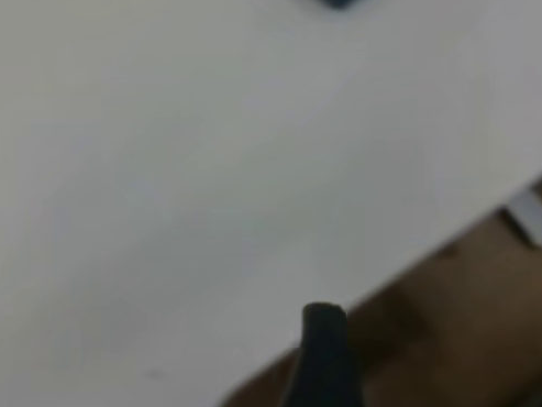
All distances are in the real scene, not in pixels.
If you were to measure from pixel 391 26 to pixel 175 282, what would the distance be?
0.820 feet

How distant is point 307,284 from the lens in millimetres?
410

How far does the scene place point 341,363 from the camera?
103mm

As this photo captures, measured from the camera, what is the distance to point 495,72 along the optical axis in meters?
0.485

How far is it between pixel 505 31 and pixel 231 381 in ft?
1.053

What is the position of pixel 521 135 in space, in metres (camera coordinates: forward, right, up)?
(0.461, 0.168, 0.046)

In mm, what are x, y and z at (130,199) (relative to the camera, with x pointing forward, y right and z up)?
(434, -91, 3)

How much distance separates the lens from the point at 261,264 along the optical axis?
0.415 metres

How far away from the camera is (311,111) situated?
467 mm

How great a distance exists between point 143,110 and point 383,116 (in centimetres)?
16.6

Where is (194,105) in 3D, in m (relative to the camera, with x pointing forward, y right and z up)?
(0.467, -0.054, 0.069)

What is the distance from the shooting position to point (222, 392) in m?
0.381

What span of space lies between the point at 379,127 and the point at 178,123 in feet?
0.452

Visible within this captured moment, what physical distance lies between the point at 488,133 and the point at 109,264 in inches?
10.43

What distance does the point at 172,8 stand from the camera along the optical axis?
50.6 cm

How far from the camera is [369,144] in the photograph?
1.497ft

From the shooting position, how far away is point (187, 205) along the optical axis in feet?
1.420

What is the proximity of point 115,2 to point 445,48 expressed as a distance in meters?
0.247
